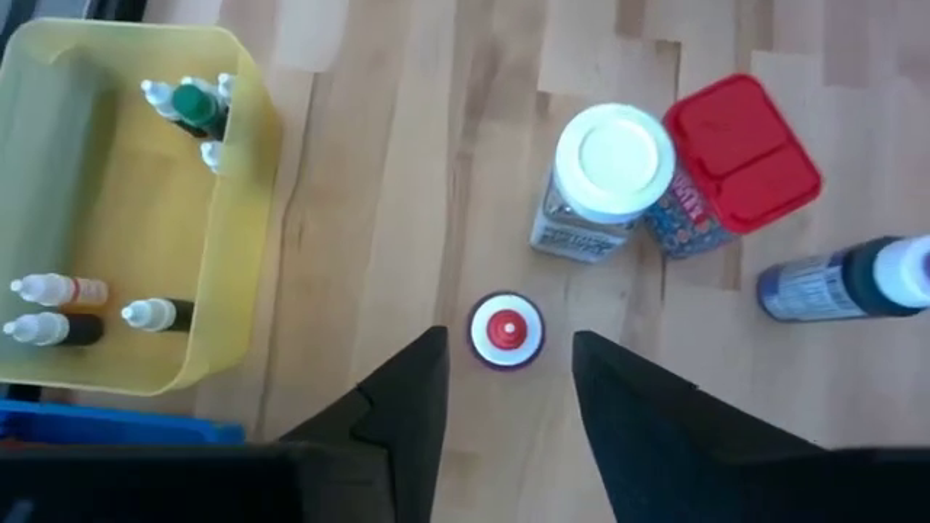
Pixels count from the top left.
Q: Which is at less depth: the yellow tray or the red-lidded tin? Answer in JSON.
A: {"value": "red-lidded tin"}
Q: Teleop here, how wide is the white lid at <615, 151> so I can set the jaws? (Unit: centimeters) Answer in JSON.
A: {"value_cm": 4.7}
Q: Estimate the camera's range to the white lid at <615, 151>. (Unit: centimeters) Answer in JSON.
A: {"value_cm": 17.7}
